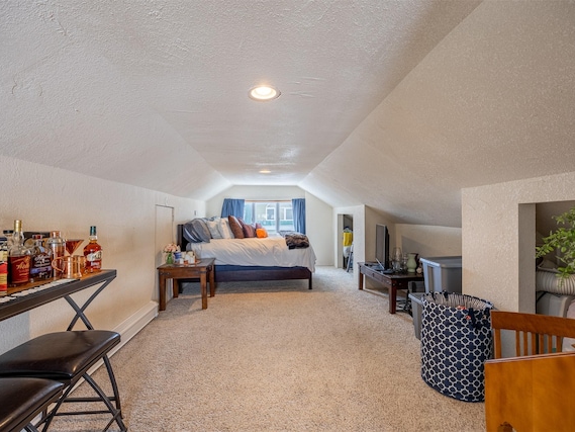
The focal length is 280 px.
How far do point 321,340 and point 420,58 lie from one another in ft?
8.12

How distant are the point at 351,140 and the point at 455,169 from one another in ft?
3.19

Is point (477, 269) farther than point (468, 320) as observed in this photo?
Yes

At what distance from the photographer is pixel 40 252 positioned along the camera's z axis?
58.3 inches

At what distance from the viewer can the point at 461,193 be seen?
98.4 inches

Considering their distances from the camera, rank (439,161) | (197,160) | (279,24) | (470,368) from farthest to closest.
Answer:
(197,160) → (439,161) → (470,368) → (279,24)

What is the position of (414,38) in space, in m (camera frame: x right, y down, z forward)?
(0.56, -0.78, 1.21)

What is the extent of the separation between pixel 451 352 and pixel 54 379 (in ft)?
7.40

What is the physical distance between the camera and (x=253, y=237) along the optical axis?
5.31m

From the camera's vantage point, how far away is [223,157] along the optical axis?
3.55 metres

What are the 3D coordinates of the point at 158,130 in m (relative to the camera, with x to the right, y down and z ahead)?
(-1.04, -0.69, 2.21)

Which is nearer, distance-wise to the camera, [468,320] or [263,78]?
[263,78]

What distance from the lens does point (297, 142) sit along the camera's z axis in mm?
2883

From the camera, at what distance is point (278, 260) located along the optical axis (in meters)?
4.70

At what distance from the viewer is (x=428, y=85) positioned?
4.99ft

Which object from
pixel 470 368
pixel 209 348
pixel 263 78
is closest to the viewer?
pixel 263 78

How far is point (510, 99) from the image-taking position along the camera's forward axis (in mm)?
1329

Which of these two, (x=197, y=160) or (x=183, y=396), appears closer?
(x=183, y=396)

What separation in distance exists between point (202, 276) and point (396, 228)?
352cm

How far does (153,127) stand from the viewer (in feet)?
7.00

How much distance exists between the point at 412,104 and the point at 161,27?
1.45 metres

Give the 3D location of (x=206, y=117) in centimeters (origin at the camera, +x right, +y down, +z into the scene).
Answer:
(-63, -76, 213)

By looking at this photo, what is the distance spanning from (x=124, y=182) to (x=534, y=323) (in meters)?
3.27
